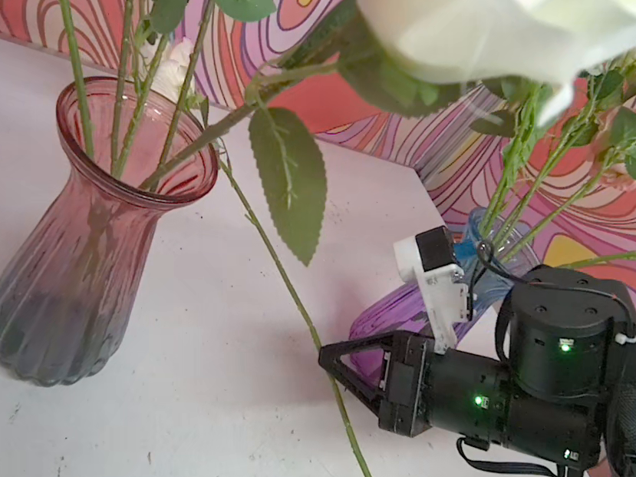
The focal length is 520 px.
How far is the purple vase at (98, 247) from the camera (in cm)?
37.2
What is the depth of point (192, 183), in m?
0.33
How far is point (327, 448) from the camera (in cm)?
52.4
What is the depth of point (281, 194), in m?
0.17
